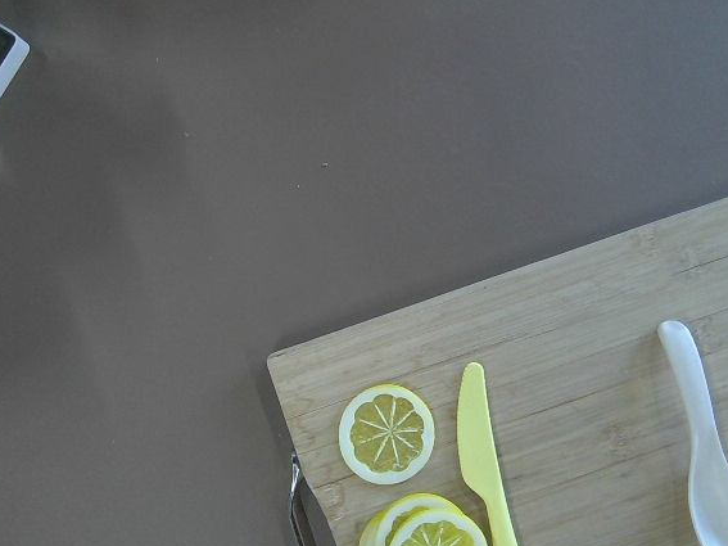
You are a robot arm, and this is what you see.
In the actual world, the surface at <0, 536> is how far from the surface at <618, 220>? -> ~43.8 centimetres
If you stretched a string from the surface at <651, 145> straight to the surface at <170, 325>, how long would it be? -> roughly 32.9 centimetres
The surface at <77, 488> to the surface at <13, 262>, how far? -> ~14.8 centimetres
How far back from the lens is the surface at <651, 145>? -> Its depth is about 39.1 centimetres.
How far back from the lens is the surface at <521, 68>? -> About 39.2 centimetres from the camera.
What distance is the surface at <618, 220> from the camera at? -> 38.7 centimetres.
